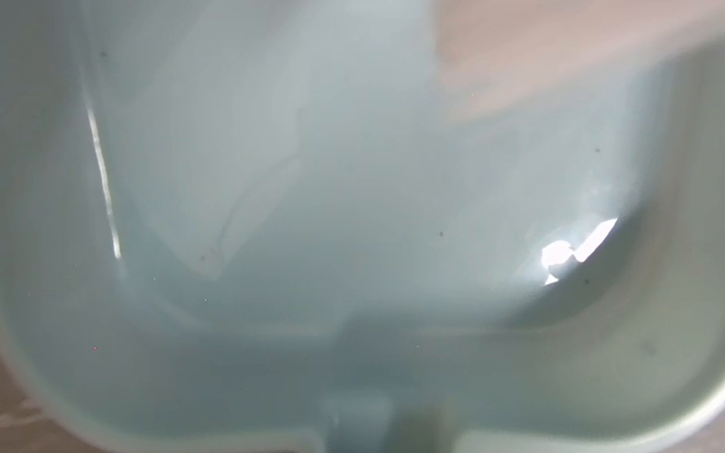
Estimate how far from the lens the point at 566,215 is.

Approximately 3.6 inches.

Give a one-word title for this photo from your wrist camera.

Basin

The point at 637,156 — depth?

Approximately 3.5 inches.

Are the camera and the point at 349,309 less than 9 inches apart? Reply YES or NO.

YES.

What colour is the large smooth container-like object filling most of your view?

Pale blue-grey

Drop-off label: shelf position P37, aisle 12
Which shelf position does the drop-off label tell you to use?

The label says to use shelf position P37.

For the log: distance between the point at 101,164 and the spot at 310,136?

Approximately 1.5 inches.

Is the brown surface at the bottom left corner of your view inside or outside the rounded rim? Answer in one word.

Outside

